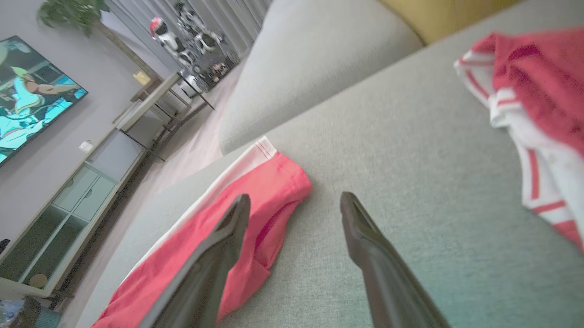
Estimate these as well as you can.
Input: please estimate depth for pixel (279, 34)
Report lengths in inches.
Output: ~33.1 inches
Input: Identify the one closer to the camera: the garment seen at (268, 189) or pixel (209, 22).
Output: the garment seen at (268, 189)
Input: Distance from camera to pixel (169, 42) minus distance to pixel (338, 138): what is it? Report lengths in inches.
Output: ~109.9 inches
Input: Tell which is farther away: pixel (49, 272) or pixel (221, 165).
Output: pixel (49, 272)
